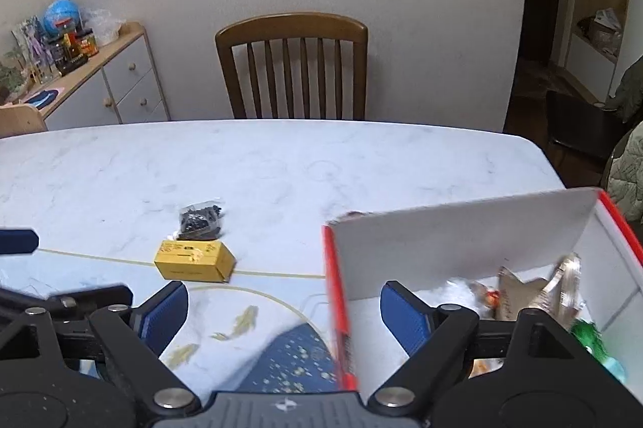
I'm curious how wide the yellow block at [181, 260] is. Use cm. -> Approximately 4.1 cm.
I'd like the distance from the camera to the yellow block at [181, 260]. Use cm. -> Depth: 36.6 cm.
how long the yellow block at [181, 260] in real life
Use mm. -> Around 85 mm, longest side.
